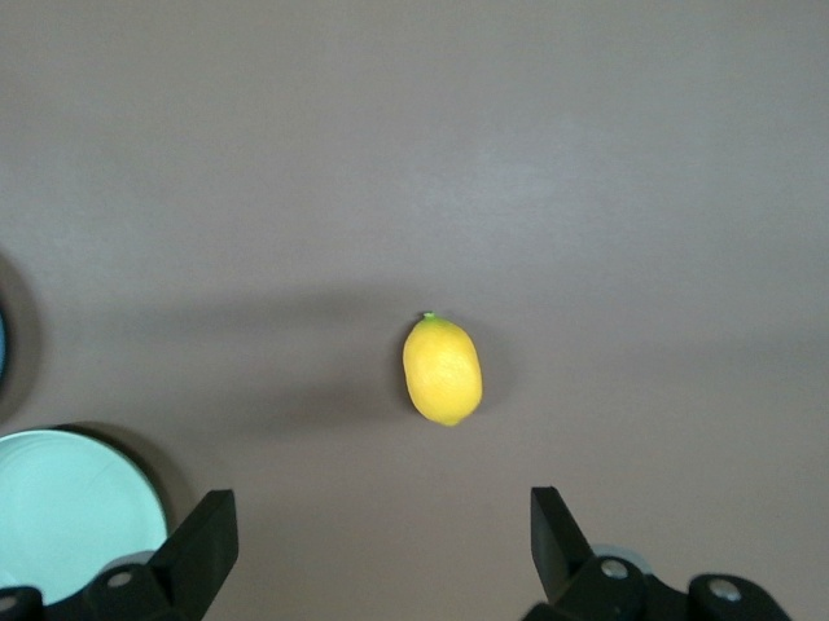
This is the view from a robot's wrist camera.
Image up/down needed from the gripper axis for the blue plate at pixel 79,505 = Down
